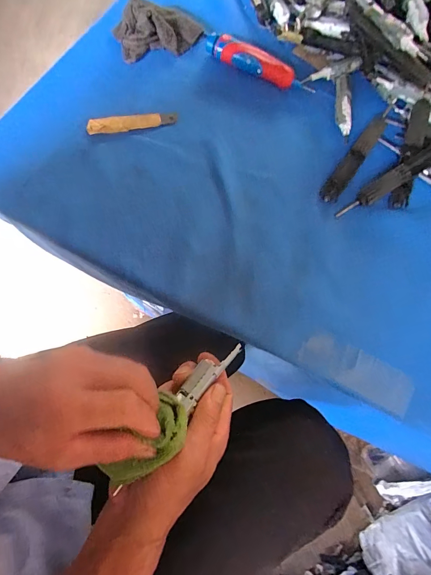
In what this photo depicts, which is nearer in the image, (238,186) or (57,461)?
(57,461)

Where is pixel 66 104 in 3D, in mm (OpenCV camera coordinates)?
(-193, -238, 431)

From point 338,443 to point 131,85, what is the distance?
1.685ft

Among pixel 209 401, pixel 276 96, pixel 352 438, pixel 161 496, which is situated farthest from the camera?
pixel 352 438

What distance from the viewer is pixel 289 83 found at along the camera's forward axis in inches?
17.43

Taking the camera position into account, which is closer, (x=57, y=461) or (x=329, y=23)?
(x=57, y=461)

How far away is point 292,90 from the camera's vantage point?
0.441 metres

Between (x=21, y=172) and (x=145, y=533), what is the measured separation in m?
0.396

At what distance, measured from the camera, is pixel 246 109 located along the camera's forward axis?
1.436 feet

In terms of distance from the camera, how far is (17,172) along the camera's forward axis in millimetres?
394

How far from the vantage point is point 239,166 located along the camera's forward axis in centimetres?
41.5

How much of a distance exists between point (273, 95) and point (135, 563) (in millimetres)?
518

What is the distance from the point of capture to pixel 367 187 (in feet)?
1.305

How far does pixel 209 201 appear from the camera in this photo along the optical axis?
1.321 feet

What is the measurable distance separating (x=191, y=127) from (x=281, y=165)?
0.424ft

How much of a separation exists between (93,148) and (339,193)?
31.0 centimetres

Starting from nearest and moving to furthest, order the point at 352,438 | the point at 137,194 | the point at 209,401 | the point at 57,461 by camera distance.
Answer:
the point at 57,461 → the point at 209,401 → the point at 137,194 → the point at 352,438

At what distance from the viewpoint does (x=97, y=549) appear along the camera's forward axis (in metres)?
0.252

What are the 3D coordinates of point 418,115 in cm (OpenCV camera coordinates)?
(25.6, -21.7, 41.7)

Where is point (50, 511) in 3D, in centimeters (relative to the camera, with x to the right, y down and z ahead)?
(-15.3, 20.7, 30.7)

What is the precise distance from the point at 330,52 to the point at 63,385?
0.542m

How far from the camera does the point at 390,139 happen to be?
42.8cm

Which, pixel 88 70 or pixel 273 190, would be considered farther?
pixel 88 70
